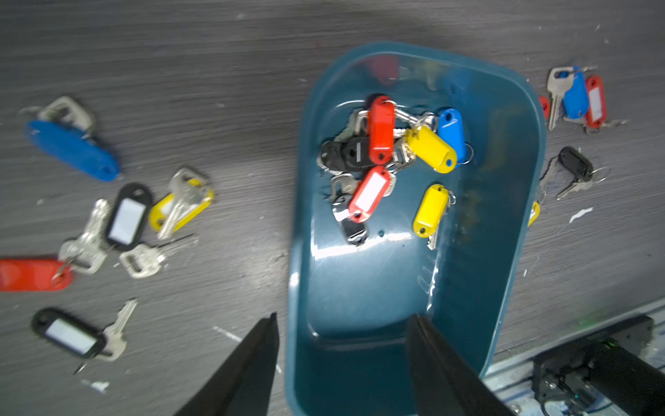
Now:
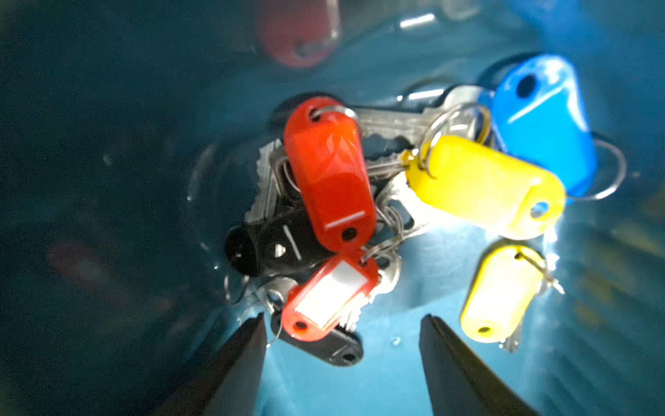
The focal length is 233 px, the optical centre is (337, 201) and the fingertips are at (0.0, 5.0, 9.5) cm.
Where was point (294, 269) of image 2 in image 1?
[354, 169]
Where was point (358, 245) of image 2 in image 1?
[384, 164]
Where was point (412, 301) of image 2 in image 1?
[393, 208]
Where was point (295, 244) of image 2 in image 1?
[359, 153]
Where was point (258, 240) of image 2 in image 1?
[341, 148]
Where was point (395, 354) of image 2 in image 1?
[380, 239]
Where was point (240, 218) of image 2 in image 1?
[332, 138]
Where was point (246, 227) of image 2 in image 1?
[333, 142]
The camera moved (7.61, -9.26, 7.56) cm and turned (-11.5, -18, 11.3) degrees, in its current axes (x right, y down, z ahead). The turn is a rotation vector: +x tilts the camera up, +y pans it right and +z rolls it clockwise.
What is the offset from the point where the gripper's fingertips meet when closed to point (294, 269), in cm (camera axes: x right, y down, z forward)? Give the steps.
In image 1: (354, 169)
Lens distortion: small
Corrected for the turn = (354, 169) rotated by (11.5, 18, -11.3) degrees = (422, 104)
Shift in y = 104 - 269 = -165 px
Pixels from centre = 104 - 201 = -97 px
Depth = (focal length * move down - pixels from centre * move ahead) / shift = (233 * (-9.26) - (-97) * 7.56) / (-165) = (-2157.58 - (-733.32)) / (-165) = -1424.26 / (-165) = 8.6 cm
Right of the camera = (x - centre x) * depth / focal length = (294 - 337) * 8.6 / 233 = -1.6 cm
Down from the camera = (y - centre y) * depth / focal length = (269 - 201) * 8.6 / 233 = 2.5 cm
From the fingertips = (right, down, depth) - fingertips = (-1.6, 2.5, 8.6) - (0.0, 5.0, 9.5) = (-1.6, -2.5, -0.9) cm
Would the fingertips close on that exact spot? no
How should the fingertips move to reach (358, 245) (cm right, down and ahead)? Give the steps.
In image 1: (384, 164)
Lens distortion: small
Corrected for the turn = (384, 164) rotated by (11.5, 18, -11.3) degrees = (459, 87)
Shift in y = 87 - 245 = -158 px
Pixels from centre = 87 - 201 = -114 px
Depth = (focal length * move down - pixels from centre * move ahead) / shift = (233 * (-9.26) - (-114) * 7.56) / (-158) = (-2157.58 - (-861.84)) / (-158) = -1295.74 / (-158) = 8.2 cm
Right of the camera = (x - centre x) * depth / focal length = (358 - 337) * 8.2 / 233 = 0.7 cm
Down from the camera = (y - centre y) * depth / focal length = (245 - 201) * 8.2 / 233 = 1.5 cm
From the fingertips = (right, down, depth) - fingertips = (0.7, 1.5, 8.2) - (0.0, 5.0, 9.5) = (0.7, -3.5, -1.3) cm
Would the fingertips close on that exact spot? no
